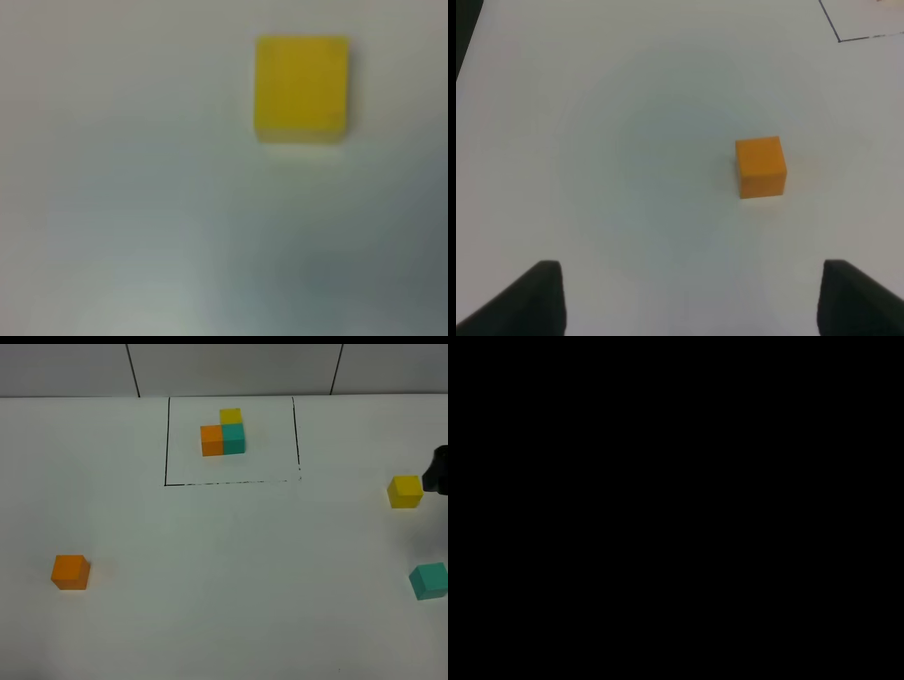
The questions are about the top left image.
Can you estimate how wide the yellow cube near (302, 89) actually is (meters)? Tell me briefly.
The yellow cube near (302, 89) is approximately 0.041 meters in width.
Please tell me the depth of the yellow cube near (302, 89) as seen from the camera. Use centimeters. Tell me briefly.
From the lens, the yellow cube near (302, 89) is about 27.3 centimeters away.
